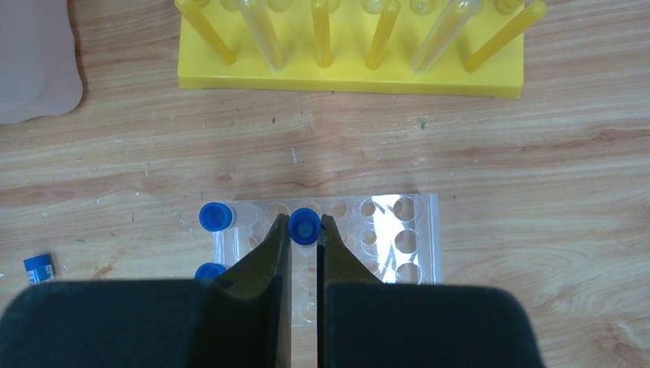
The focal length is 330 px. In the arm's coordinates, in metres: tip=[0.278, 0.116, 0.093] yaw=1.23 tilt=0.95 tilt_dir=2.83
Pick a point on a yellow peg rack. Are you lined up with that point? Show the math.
Yellow peg rack: pixel (319, 55)
Going straight down, the gripper lands at: (308, 225)
Offset right in the picture ≈ 0.002 m
Offset up in the picture ≈ 0.103 m
Picture right, in the arm's axes = (cos(yaw), sin(yaw)) = (cos(1.23), sin(1.23)) = (0.334, 0.942)
Picture up, in the arm's axes = (-sin(yaw), cos(yaw)) = (-0.942, 0.334)
Move = offset right × picture right + offset up × picture up = 0.002 × (0.334, 0.942) + 0.103 × (-0.942, 0.334) = (-0.096, 0.036) m
Target = tip + move = (0.278, 0.116) + (-0.096, 0.036) = (0.182, 0.152) m
Distance to move = √((-0.096)² + 0.036²) = 0.103 m
Lined up (within 0.02 m)? 0.103 ≥ 0.02, so no
